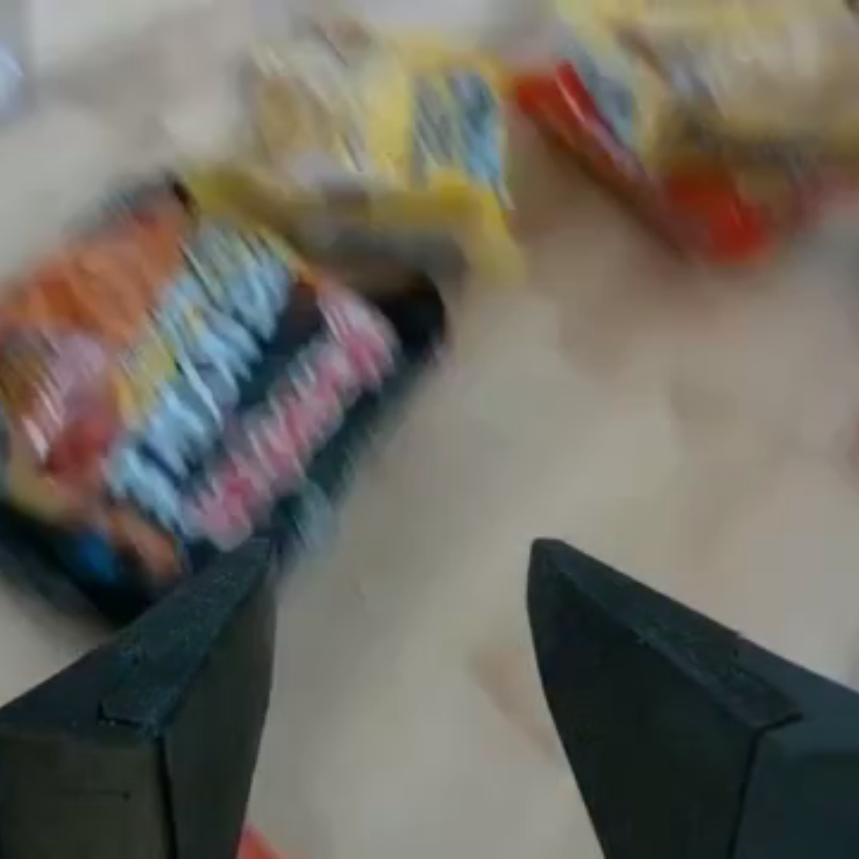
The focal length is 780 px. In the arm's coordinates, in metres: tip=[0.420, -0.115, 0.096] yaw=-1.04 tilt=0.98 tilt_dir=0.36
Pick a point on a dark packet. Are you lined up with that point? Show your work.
Dark packet: pixel (149, 392)
Spot straight below the gripper: (275, 737)
Error right in the image: about -0.042 m
Error up in the image: about 0.075 m
Image right, in the arm's axes = (cos(yaw), sin(yaw)) = (cos(-1.04), sin(-1.04)) = (0.506, -0.862)
Image up, in the arm's axes = (-sin(yaw), cos(yaw)) = (0.862, 0.506)
Move = error right * image right + error up * image up = -0.042 * (0.506, -0.862) + 0.075 * (0.862, 0.506) = (0.043, 0.074) m
Target = tip + move = (0.420, -0.115) + (0.043, 0.074) = (0.463, -0.041) m
Length of the move = sqrt(0.043^2 + 0.074^2) = 0.086 m
Lined up (within 0.02 m)? 0.086 >= 0.02, so no
